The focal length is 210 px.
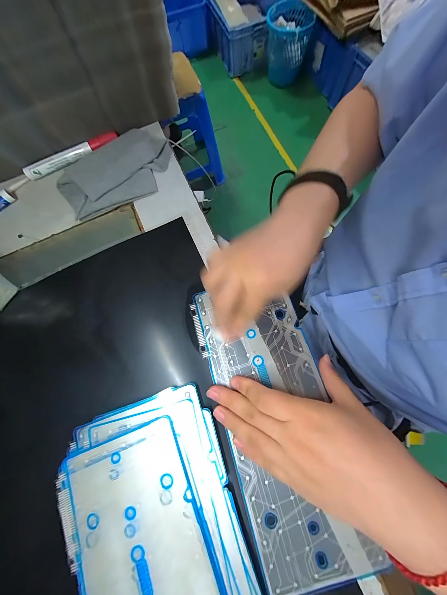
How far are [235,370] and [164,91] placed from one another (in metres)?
0.381

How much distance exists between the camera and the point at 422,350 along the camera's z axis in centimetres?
20.8

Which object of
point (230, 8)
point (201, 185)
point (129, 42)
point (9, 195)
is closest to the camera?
point (129, 42)

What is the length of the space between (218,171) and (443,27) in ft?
4.448

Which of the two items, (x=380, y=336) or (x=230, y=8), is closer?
(x=380, y=336)

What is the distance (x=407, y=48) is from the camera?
19.9 cm

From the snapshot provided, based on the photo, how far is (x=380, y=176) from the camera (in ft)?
0.807

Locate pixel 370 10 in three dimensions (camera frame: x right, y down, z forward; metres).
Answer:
(0.836, -1.638, 1.188)

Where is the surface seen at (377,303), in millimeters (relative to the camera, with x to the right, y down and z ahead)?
(200, 7, 271)

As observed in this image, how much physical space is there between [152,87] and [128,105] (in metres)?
0.041

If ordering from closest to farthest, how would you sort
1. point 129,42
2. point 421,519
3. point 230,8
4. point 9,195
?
point 421,519
point 129,42
point 9,195
point 230,8

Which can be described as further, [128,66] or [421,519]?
[128,66]

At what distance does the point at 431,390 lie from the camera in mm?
203

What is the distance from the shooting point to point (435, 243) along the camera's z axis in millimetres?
192

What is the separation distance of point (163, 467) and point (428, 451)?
18.13 inches

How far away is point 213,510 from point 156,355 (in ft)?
0.490

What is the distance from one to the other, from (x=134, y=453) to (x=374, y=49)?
7.249 ft

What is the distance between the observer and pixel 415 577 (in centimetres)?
13.1

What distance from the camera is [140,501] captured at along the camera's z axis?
7.42 inches

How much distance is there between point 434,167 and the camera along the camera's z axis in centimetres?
19.9

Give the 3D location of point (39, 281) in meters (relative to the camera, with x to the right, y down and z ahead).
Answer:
(-0.236, -0.020, 0.268)

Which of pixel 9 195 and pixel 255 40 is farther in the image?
pixel 255 40

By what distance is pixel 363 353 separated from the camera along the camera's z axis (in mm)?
283
